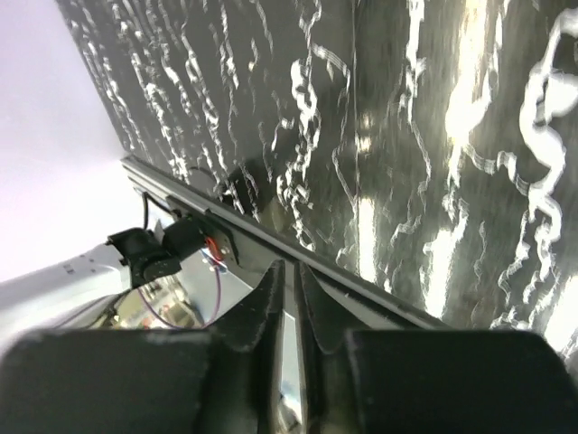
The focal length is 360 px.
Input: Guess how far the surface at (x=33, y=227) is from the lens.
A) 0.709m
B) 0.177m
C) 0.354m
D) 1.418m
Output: A) 0.709m
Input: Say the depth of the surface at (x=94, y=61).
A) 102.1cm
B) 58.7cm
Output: B) 58.7cm
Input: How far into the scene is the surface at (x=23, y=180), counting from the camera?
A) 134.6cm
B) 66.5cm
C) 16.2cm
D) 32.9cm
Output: B) 66.5cm
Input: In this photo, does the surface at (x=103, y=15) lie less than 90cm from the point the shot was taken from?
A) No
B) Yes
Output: B) Yes
